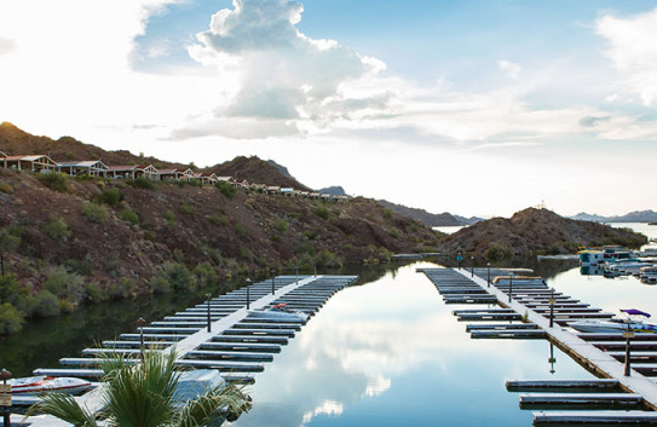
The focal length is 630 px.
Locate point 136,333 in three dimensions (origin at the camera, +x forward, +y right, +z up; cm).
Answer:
(2944, -923, -575)

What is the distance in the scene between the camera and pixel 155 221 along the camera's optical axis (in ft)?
193

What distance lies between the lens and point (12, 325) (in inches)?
1155

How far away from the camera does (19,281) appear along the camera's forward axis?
3555cm

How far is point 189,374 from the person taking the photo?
60.0 feet

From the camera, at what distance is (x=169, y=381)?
24.0 ft

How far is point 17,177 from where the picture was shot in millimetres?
50674

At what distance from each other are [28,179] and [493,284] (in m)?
39.3

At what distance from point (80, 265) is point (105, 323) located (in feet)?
37.6

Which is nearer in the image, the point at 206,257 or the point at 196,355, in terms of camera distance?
the point at 196,355

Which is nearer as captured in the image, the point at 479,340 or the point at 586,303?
the point at 479,340

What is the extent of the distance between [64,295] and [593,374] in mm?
29310

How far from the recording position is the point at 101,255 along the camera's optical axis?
45.9 meters

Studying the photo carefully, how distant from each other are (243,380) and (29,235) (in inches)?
1108

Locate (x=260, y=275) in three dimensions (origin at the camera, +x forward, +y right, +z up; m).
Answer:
(60.32, -6.59, -6.00)

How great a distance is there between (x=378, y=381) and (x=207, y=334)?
9.13 metres

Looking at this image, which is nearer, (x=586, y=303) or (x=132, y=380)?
(x=132, y=380)

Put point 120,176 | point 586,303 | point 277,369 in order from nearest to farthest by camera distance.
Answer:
point 277,369, point 586,303, point 120,176

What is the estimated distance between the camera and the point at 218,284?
171 ft

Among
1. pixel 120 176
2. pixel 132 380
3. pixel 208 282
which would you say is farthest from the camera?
pixel 120 176

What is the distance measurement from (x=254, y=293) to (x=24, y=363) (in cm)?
2068

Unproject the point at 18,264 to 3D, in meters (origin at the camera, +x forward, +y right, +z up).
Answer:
(37.14, -18.86, -3.09)

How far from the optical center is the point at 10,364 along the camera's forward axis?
23.6 meters
